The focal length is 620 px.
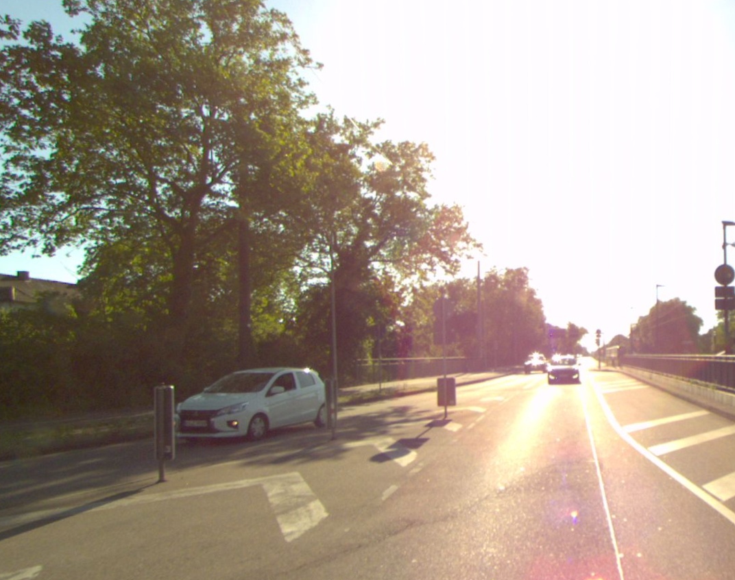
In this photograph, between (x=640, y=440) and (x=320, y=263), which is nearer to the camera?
(x=640, y=440)

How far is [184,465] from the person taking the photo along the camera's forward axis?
460 inches

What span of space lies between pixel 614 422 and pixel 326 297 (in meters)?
23.6

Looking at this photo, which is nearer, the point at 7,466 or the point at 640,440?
the point at 640,440

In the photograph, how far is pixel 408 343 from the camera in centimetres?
5590

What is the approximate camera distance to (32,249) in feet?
78.9

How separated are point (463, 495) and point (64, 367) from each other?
16.4m

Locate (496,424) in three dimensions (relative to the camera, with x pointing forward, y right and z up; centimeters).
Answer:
(1477, 315, -324)

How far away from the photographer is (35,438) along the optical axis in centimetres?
1540

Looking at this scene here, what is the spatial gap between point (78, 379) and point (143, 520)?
51.0ft

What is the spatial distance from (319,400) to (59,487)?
5990mm

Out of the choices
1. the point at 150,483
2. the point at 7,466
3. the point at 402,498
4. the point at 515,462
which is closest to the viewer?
the point at 402,498

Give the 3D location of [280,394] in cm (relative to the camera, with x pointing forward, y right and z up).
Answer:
(1416, -161, -224)

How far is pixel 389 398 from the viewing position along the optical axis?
25888 mm

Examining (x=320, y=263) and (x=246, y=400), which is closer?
(x=246, y=400)

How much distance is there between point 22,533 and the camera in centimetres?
767

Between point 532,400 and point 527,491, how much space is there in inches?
588

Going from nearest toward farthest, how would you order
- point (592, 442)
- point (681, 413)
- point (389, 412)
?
point (592, 442) → point (681, 413) → point (389, 412)

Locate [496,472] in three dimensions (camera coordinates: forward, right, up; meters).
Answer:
(8.62, 1.84, -2.59)

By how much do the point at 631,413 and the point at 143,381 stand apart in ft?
52.0

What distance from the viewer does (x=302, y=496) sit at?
8.25m

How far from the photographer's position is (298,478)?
368 inches

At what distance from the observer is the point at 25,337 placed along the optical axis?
21599 mm
